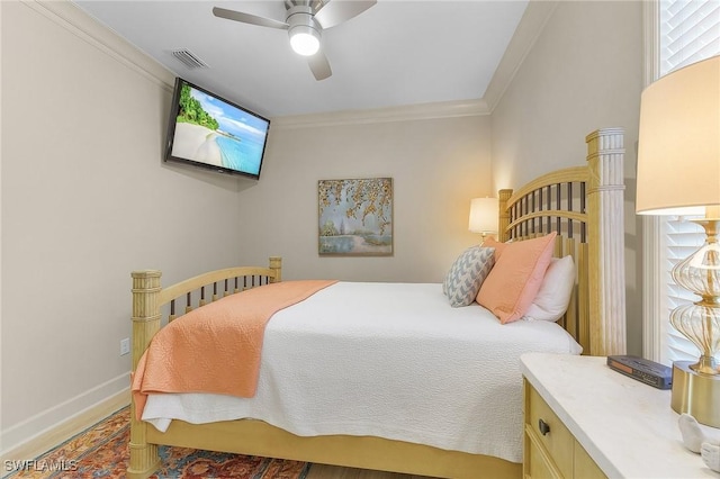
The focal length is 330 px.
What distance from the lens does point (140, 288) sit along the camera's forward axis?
1.55 metres

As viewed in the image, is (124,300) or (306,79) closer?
(124,300)

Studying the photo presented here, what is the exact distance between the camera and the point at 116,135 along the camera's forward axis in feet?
7.92

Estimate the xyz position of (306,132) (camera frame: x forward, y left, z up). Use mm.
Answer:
(3902, 630, 1266)

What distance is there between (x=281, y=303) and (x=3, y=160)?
1.64 m

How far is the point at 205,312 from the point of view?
1667mm

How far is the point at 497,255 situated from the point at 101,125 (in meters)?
2.78

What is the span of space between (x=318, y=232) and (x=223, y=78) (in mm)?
1802

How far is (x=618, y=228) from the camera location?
122 centimetres

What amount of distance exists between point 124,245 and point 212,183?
1249 millimetres

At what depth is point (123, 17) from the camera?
2.18 m

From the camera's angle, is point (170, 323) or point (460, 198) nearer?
point (170, 323)

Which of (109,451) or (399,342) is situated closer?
(399,342)

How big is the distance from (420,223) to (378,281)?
2.66ft

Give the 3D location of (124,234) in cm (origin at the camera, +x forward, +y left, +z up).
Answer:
(248, 176, 4)

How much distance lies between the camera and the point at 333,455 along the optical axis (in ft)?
4.80

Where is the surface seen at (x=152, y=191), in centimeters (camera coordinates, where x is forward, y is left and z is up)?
(274, 172, 40)

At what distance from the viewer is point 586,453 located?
724 mm

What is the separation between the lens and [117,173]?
243 cm

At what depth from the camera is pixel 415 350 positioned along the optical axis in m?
1.39

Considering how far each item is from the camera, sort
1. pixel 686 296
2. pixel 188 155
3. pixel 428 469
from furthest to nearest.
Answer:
pixel 188 155, pixel 428 469, pixel 686 296

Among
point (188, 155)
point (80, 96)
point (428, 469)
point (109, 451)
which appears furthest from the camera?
point (188, 155)

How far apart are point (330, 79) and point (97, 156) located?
1907 mm
